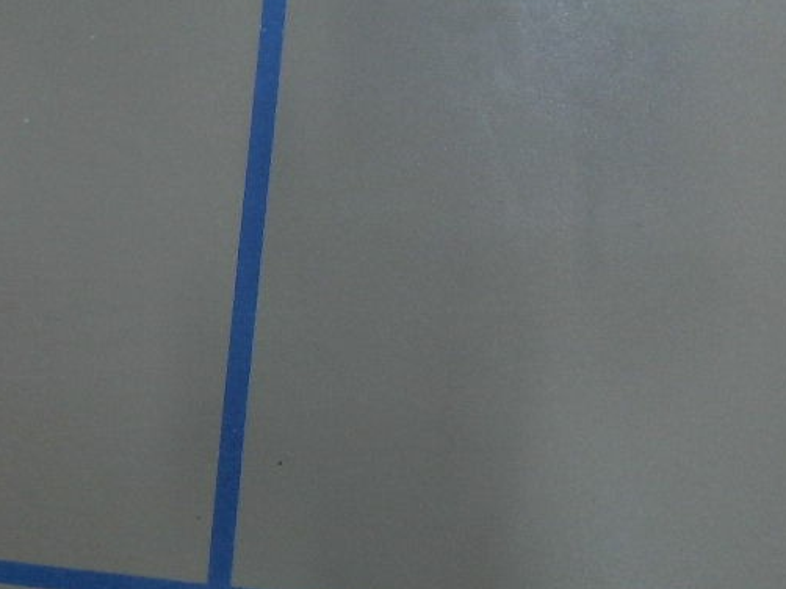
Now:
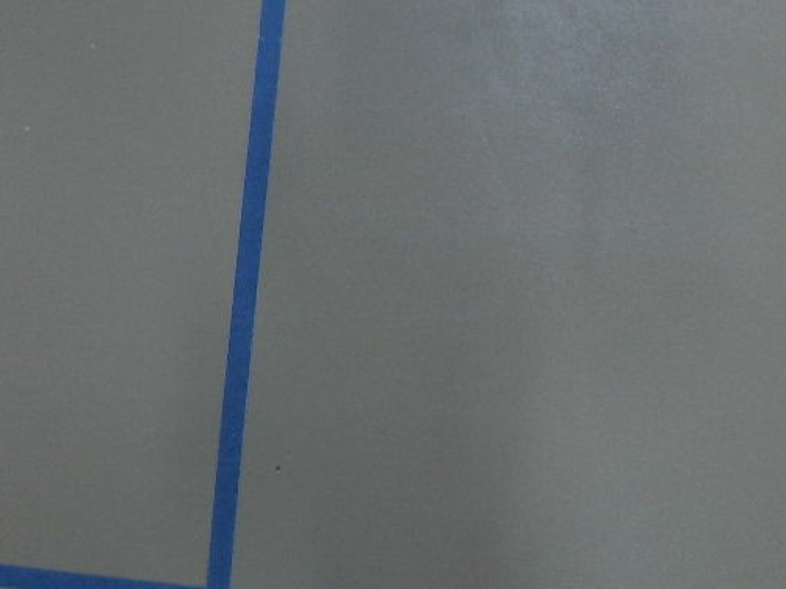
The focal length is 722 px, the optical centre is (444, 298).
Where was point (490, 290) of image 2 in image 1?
[494, 285]
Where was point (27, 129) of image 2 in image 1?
[26, 121]
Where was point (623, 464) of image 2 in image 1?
[629, 460]
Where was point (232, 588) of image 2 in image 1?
[233, 584]
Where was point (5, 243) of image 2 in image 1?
[4, 237]
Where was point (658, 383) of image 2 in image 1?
[664, 378]
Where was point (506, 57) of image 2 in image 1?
[510, 48]
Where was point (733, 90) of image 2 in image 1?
[741, 81]
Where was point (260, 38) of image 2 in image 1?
[262, 29]
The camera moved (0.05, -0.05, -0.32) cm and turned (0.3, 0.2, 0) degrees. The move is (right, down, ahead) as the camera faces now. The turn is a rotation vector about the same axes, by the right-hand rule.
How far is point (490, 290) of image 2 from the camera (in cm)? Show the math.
Same point in image 1: (494, 285)
Lens distortion: small
With the camera's turn undone = (494, 285) rotated by (-0.3, -0.2, 0) degrees = (491, 289)
Parallax in x = 491 − 490 = 1 px, too small to triangulate
Depth ≈ 29.8 cm
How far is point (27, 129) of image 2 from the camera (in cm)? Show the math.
Same point in image 1: (26, 121)
Lens distortion: small
With the camera's turn undone = (26, 121) rotated by (-0.3, -0.2, 0) degrees = (23, 125)
Parallax in x = 23 − 27 = -4 px, too small to triangulate
Depth ≈ 31.2 cm
